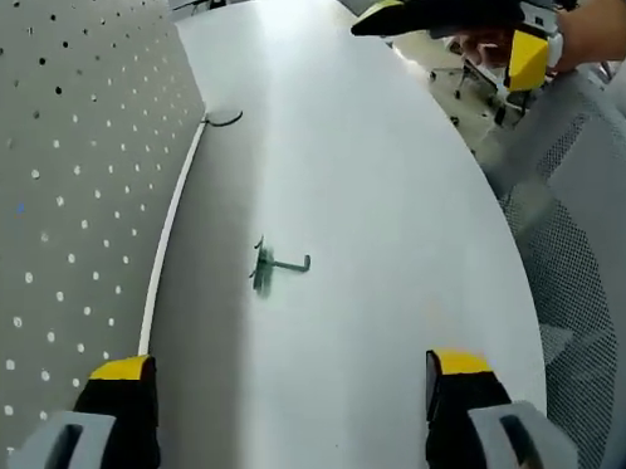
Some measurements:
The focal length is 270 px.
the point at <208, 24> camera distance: 81cm
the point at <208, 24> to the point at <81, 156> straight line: 114cm
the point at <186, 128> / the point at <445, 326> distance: 35cm
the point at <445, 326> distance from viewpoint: 18cm
